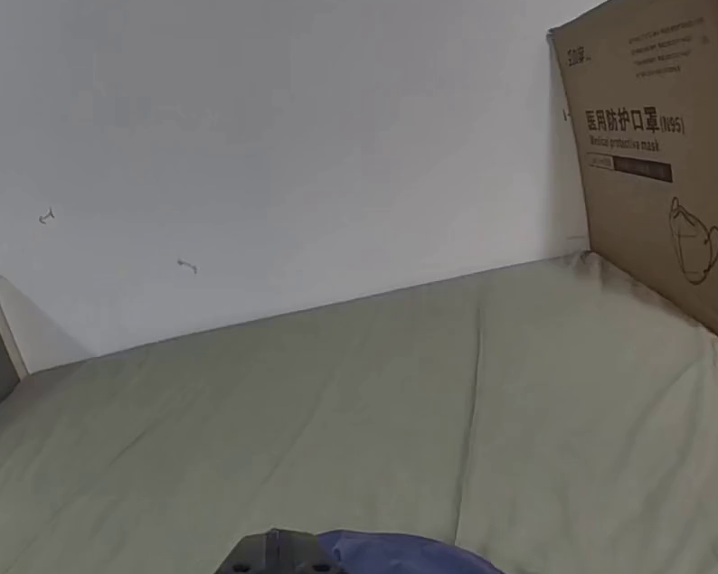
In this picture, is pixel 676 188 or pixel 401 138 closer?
pixel 676 188

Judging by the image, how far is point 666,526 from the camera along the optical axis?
352 mm

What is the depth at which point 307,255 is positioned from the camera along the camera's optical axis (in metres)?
1.155

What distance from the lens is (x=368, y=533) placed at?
0.415 metres

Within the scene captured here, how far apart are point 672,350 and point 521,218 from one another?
0.567 m

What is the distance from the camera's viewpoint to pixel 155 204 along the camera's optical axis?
112.0 cm

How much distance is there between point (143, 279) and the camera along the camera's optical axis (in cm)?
116.8

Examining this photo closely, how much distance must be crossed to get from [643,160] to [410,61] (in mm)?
518

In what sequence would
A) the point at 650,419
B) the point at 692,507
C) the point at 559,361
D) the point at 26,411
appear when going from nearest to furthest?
1. the point at 692,507
2. the point at 650,419
3. the point at 559,361
4. the point at 26,411

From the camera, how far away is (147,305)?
46.72 inches

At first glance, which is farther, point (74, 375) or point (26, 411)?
point (74, 375)

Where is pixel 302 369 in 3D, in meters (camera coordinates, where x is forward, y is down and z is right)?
(0.833, 0.135, -0.092)

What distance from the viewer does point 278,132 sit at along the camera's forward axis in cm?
108.1

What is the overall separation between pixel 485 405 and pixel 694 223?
426 mm

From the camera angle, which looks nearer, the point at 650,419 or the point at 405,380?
the point at 650,419

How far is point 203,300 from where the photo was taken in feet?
3.879

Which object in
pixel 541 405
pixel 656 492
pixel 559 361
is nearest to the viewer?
pixel 656 492

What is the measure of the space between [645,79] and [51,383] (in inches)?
54.10

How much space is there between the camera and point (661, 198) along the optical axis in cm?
75.4

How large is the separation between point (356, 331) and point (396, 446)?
40.4cm

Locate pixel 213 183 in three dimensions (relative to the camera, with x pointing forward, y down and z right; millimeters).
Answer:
(1110, -237, -321)

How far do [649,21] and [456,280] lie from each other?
66.2 cm

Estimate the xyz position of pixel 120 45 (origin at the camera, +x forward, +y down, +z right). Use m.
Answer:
(1.016, -0.572, -0.525)
